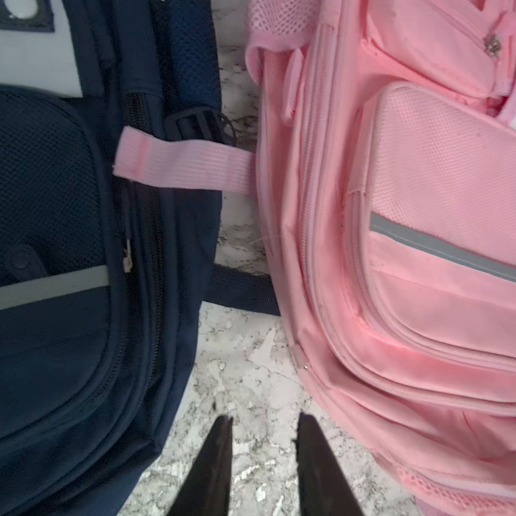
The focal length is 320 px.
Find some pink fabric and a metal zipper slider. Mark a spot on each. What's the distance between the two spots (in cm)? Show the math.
Pink fabric: pixel (209, 165), depth ~ 17.6 cm
Metal zipper slider: pixel (126, 259), depth ~ 16.0 cm
Gap across the image ~ 6.1 cm
Depth gap = 17.6 - 16.0 = 1.6 cm
Straight-line distance = sqrt(gap across the image**2 + depth gap**2) = sqrt(6.1**2 + 1.6**2) = 6.3 cm
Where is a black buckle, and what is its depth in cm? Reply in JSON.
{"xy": [200, 121], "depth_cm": 17.7}
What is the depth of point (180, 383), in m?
0.169
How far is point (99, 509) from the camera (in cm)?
14.3
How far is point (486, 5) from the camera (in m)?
0.190
